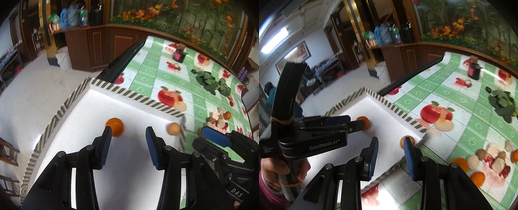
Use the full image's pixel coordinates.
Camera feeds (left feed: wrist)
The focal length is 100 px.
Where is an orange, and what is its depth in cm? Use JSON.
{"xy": [115, 126], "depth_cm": 15.9}
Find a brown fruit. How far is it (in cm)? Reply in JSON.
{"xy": [173, 128], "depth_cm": 17.8}
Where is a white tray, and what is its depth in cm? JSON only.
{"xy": [65, 103], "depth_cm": 15.2}
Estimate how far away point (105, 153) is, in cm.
8.5
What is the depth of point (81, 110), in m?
0.189
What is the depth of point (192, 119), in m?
0.224
